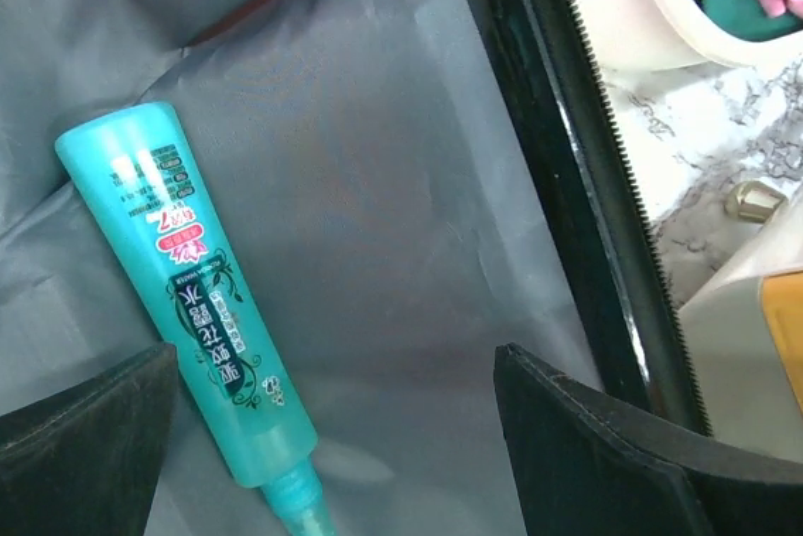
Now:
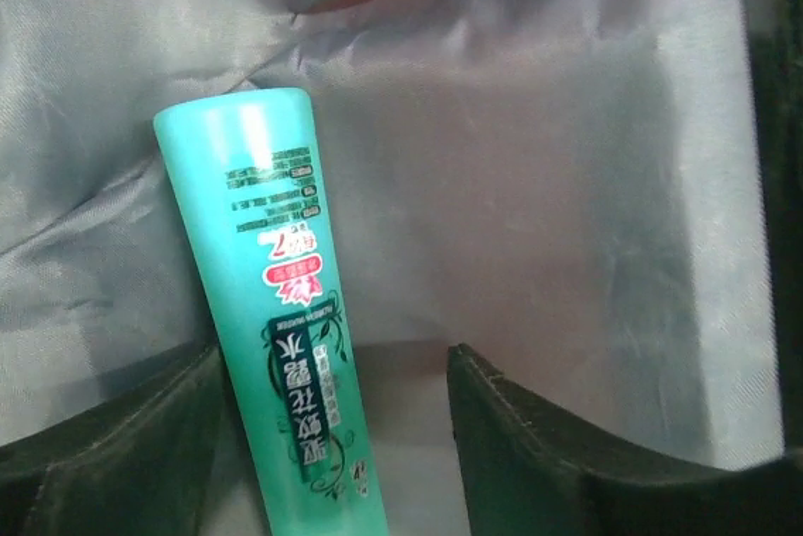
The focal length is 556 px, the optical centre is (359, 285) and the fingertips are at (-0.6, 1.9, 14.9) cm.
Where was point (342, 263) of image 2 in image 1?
[227, 226]
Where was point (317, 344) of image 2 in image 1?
[211, 290]
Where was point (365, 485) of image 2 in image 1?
[280, 396]
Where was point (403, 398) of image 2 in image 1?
[303, 323]
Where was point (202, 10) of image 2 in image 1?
[109, 56]
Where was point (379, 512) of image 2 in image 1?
[302, 417]
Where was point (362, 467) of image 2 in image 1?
[274, 382]
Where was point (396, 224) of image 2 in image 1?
[266, 185]
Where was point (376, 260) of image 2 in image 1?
[257, 217]
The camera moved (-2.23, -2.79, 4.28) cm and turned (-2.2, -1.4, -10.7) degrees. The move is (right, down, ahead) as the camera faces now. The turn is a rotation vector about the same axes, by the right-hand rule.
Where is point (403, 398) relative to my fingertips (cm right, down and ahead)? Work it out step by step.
Same point in image 1: (303, 323)
Lens distortion: small
With the camera's turn undone = (303, 323) rotated by (2.2, 1.4, 10.7) degrees = (313, 292)
Shift in y = 292 - 398 = -106 px
Pixels from centre = 292 - 285 = 7 px
Depth = (focal length · move down - pixels from centre · move ahead) / shift = (556 · (-2.79) - 7 · 4.28) / (-106) = (-1551.24 - 29.96) / (-106) = -1581.2 / (-106) = 14.9 cm
Right of the camera = (x - centre x) · depth / focal length = (403 - 359) · 14.9 / 556 = 1.2 cm
Down from the camera = (y - centre y) · depth / focal length = (398 - 285) · 14.9 / 556 = 3.0 cm
Offset = (right, down, depth) - fingertips = (1.2, 3.0, 14.9) - (-0.6, 1.9, 14.9) = (1.8, 1.1, 0.0) cm
Would closing now pinch that exact spot? yes
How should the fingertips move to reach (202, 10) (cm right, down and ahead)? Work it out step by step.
Same point in image 1: (109, 56)
Lens distortion: small, but the shift is too small to rely on once the turn is undone
Estimated depth ≈ 13.0 cm
Right of the camera = (x - centre x) · depth / focal length = (202 - 359) · 13.0 / 556 = -3.7 cm
Down from the camera = (y - centre y) · depth / focal length = (10 - 285) · 13.0 / 556 = -6.4 cm
Offset = (right, down, depth) - fingertips = (-3.7, -6.4, 13.0) - (-0.6, 1.9, 14.9) = (-3.1, -8.3, -1.9) cm
Would closing now pinch that exact spot? no
